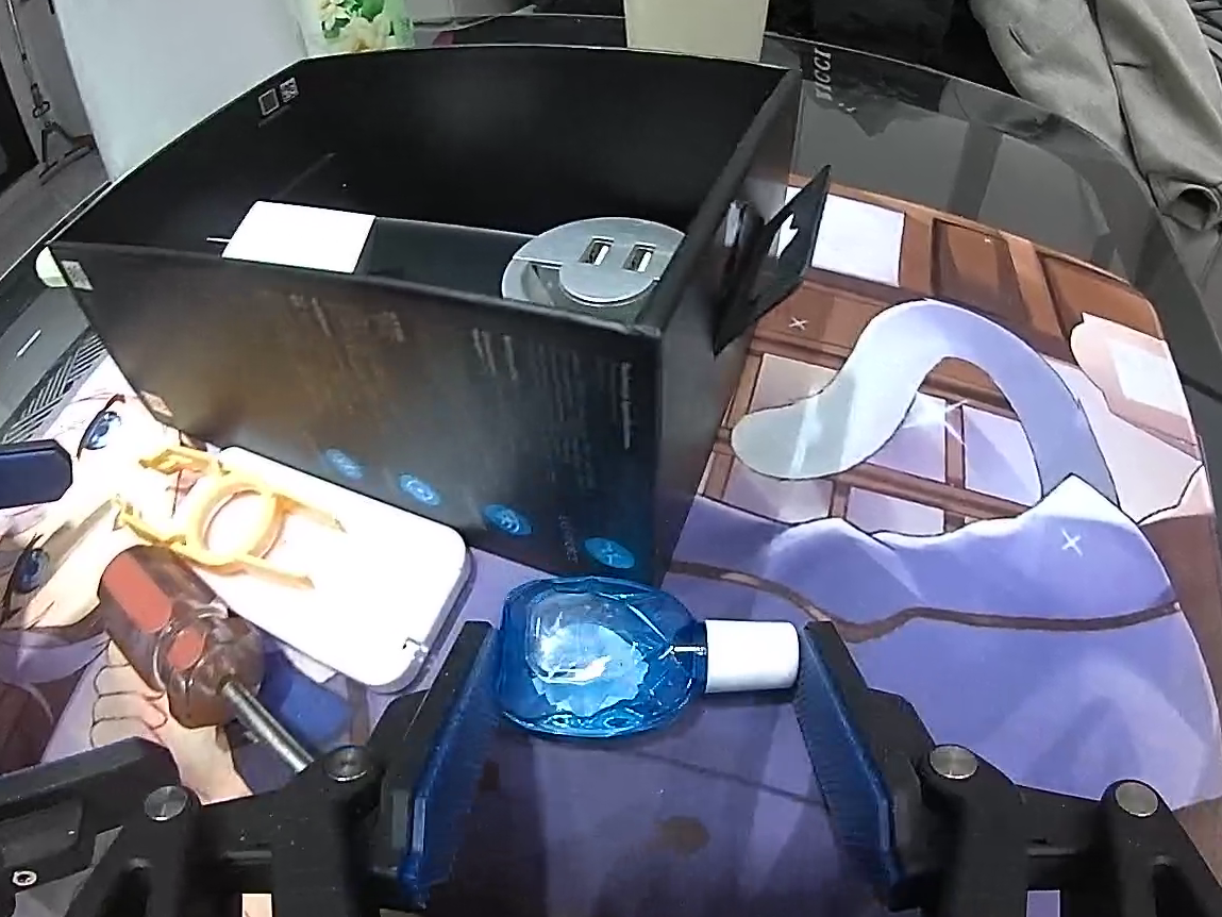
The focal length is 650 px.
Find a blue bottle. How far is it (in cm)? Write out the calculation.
Location: (597, 660)
Edge pixels: (647, 587), (647, 730)
Size in the image = 730 − 587 = 143 px
True size ≈ 2.7 cm
Depth = focal length × true size ÷ size in the image = 650 × 2.7 ÷ 143 = 12.3 cm
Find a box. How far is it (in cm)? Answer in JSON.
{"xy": [555, 434], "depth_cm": 9.9}
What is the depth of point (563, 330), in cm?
8.1
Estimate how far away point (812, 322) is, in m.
0.189
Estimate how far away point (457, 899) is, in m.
0.098
